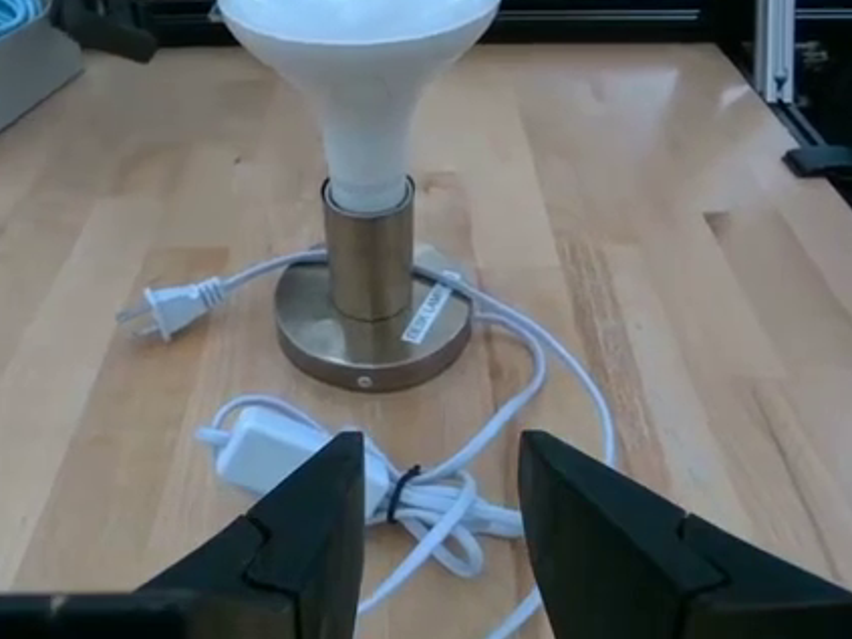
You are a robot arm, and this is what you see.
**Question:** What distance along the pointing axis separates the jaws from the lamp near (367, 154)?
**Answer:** Roughly 15.6 centimeters.

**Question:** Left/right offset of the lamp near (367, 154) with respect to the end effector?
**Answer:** 1.4 centimeters to the left, approximately.

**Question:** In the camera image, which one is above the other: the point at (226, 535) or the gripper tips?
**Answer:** The gripper tips appear above the point at (226, 535) in the camera image.

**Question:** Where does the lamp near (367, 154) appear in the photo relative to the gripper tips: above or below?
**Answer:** The lamp near (367, 154) appears above the gripper tips in the photo.

